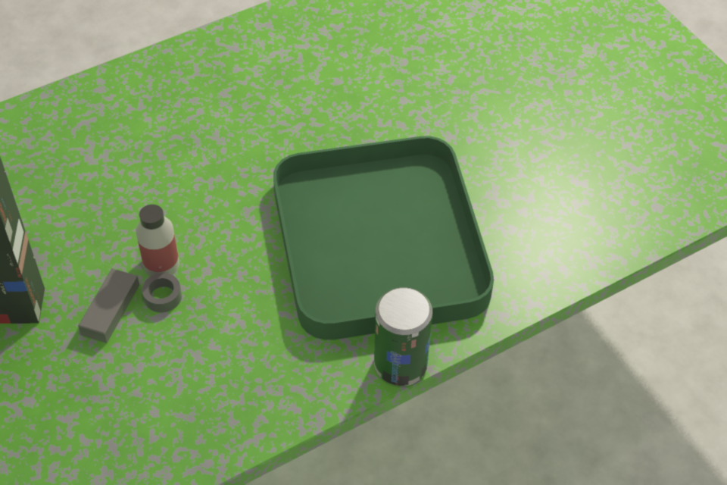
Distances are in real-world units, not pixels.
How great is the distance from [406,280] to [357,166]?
0.205 meters

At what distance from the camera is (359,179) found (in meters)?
1.696

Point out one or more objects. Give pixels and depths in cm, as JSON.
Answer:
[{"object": "tray", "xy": [379, 233], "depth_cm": 163.9}]

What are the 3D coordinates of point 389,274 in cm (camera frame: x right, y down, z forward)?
(3.4, 4.2, 159.8)

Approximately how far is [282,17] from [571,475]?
0.927m

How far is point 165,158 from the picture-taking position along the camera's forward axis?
1721 millimetres

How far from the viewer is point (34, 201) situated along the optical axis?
1.671 metres

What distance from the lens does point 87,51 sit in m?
2.770

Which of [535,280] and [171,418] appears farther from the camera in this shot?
[535,280]

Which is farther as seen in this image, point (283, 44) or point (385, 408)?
point (283, 44)

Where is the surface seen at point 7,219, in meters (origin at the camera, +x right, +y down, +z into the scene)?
(-0.408, -0.026, 1.406)

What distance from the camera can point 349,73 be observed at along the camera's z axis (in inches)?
71.90

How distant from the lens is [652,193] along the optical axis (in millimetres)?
1690

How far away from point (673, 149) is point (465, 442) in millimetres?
701

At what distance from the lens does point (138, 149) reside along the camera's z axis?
1731mm

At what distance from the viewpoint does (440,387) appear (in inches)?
88.29

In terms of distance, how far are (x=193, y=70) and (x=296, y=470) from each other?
73.5 cm
